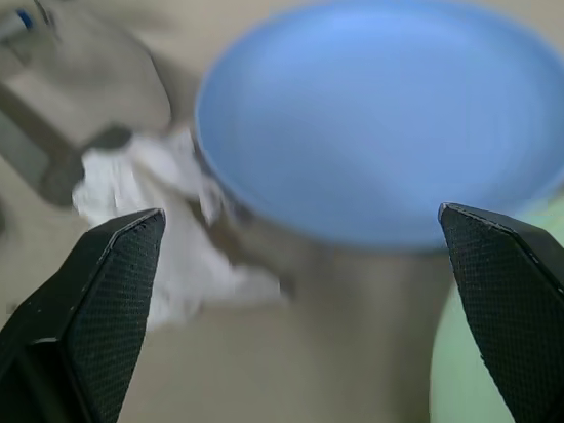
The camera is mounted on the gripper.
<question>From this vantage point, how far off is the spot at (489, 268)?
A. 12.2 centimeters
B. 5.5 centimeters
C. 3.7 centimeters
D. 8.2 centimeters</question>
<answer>D</answer>
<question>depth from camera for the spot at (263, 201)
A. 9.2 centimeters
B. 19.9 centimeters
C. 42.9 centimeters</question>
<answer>B</answer>
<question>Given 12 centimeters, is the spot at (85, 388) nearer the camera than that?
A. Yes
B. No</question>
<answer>A</answer>
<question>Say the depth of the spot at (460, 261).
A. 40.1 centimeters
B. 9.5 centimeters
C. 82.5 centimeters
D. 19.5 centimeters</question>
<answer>B</answer>
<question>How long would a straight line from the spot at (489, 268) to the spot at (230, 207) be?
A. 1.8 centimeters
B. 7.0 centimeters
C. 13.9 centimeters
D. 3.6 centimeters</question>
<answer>C</answer>
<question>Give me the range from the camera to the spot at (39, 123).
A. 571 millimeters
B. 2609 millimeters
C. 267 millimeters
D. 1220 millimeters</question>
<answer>C</answer>
